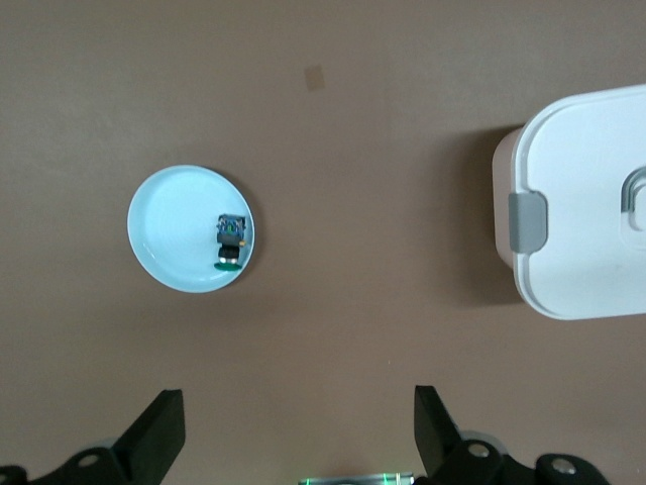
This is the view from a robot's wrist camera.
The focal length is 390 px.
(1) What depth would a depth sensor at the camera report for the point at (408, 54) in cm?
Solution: 51.2
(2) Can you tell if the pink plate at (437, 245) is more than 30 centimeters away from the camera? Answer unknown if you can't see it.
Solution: unknown
